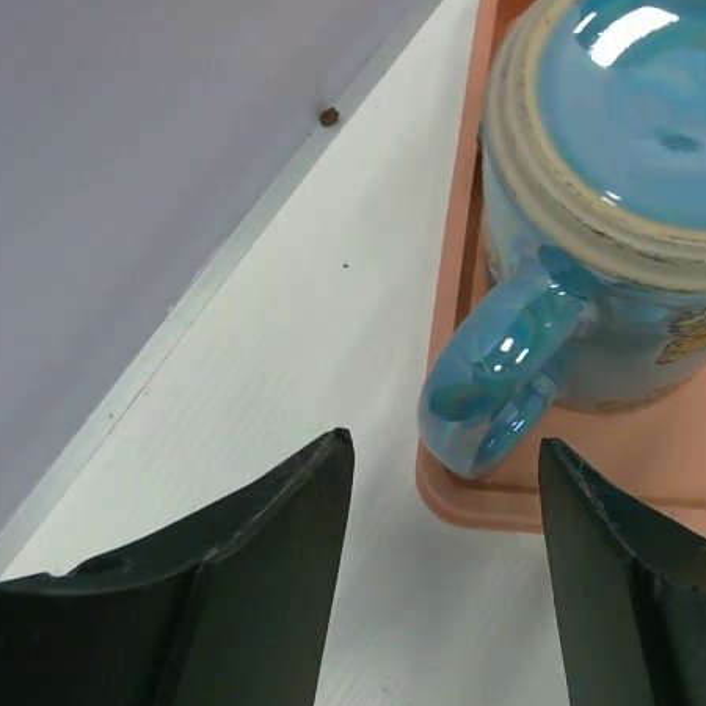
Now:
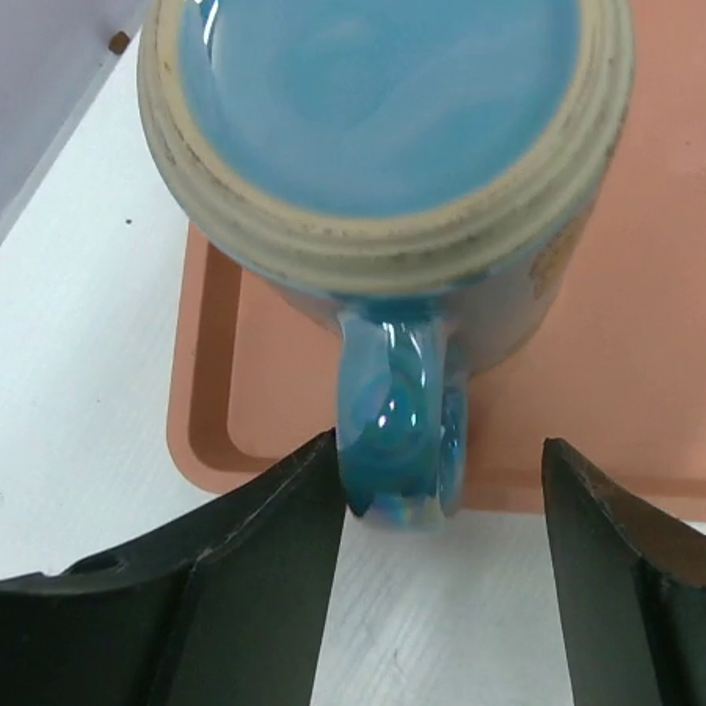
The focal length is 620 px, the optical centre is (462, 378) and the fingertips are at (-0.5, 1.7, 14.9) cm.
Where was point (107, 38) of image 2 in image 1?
[319, 111]
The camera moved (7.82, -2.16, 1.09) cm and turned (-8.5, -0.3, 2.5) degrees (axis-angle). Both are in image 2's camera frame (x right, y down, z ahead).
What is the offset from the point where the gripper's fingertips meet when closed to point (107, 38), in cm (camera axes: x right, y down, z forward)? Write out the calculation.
Same point in image 1: (319, 111)
Lens distortion: small
With the camera's turn undone = (319, 111) rotated by (8.5, 0.3, -2.5) degrees = (297, 1)
Shift in x = 297 - 107 = 190 px
Pixels from centre = 297 - 462 = -165 px
Depth = (focal length * move right - pixels from centre * move ahead) / shift = (620 * 7.82 - (-165) * 1.09) / 190 = (4848.4 - (-179.85)) / 190 = 5028.25 / 190 = 26.5 cm
Right of the camera ~ -15.4 cm
Down from the camera ~ -14.8 cm
Offset = (right, down, depth) - fingertips = (-15.4, -14.8, 26.5) - (-0.5, 1.7, 14.9) = (-14.9, -16.5, 11.6) cm
Would closing now pinch that exact spot? no
